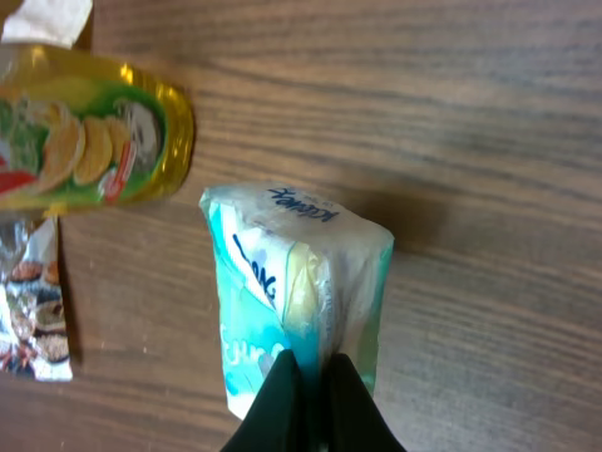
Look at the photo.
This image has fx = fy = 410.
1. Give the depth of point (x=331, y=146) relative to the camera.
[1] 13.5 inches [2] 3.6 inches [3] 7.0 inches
[3] 7.0 inches
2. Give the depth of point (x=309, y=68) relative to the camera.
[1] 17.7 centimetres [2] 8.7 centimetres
[1] 17.7 centimetres
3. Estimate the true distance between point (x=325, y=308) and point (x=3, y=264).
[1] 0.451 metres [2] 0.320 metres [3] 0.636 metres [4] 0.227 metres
[4] 0.227 metres
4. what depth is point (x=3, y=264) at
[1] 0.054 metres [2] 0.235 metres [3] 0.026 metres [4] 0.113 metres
[2] 0.235 metres
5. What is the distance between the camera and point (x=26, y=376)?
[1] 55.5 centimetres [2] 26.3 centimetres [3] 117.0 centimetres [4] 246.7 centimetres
[2] 26.3 centimetres
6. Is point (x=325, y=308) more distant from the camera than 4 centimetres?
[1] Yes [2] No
[1] Yes
